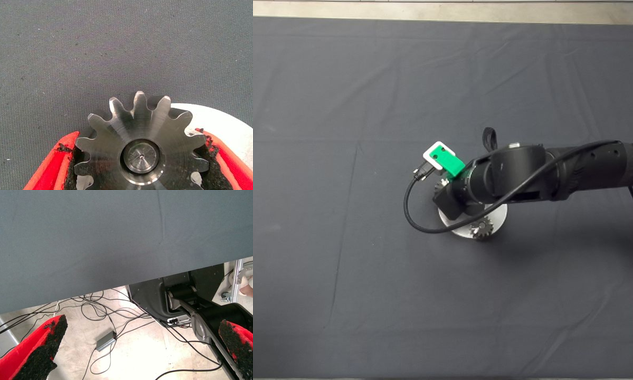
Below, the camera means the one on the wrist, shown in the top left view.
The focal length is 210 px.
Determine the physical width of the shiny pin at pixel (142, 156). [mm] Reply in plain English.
The shiny pin at pixel (142, 156) measures 13 mm across.
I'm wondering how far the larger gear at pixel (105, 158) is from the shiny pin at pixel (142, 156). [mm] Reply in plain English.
From the shiny pin at pixel (142, 156) to the larger gear at pixel (105, 158) it is 13 mm.
